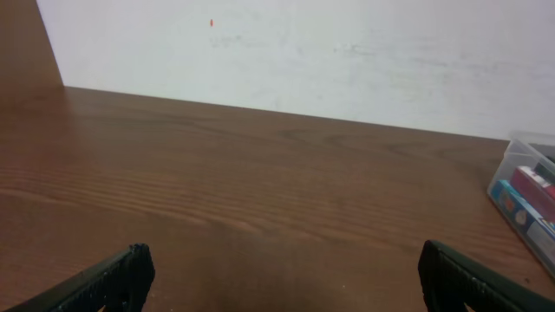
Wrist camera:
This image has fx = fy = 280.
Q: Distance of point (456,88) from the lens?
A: about 0.554 m
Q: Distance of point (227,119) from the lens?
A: about 0.575 m
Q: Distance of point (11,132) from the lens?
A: about 0.468 m
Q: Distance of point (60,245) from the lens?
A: about 0.287 m
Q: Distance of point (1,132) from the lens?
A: about 0.466 m
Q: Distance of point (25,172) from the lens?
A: about 0.382 m
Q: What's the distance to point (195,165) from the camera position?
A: about 0.427 m
